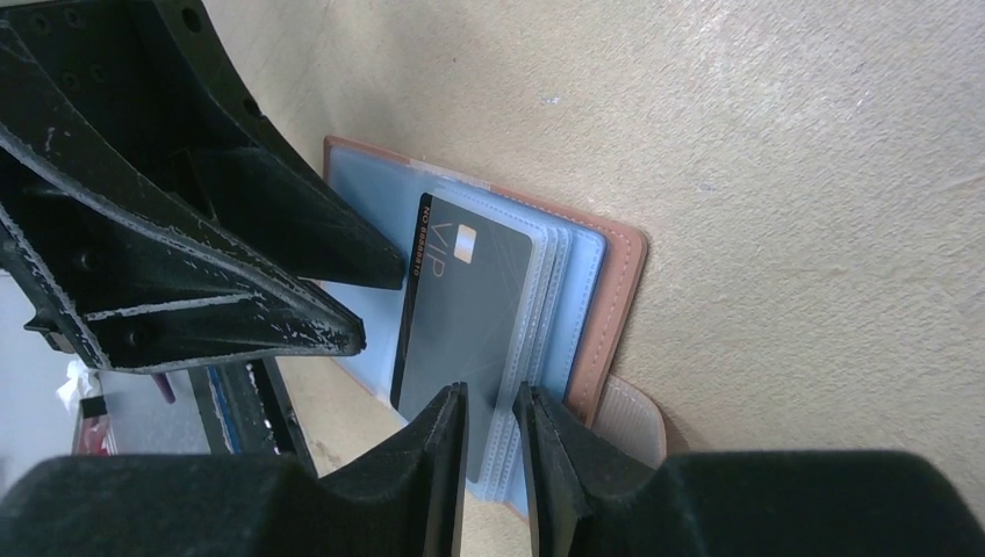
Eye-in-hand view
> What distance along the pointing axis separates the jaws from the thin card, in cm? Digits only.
3.8
